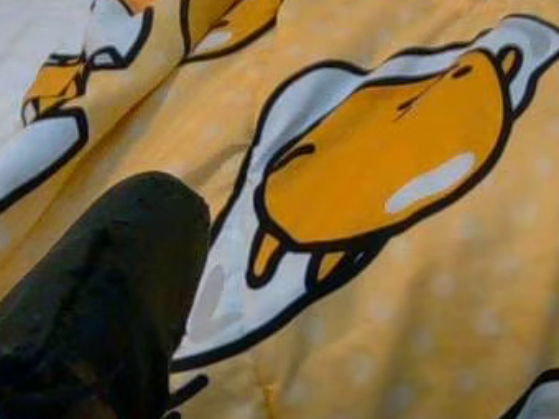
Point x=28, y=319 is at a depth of 6.9 centimeters.
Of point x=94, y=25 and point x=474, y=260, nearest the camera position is point x=474, y=260.
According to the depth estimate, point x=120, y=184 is 10.0 centimeters from the camera.
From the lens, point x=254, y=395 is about 29.1 centimeters away.
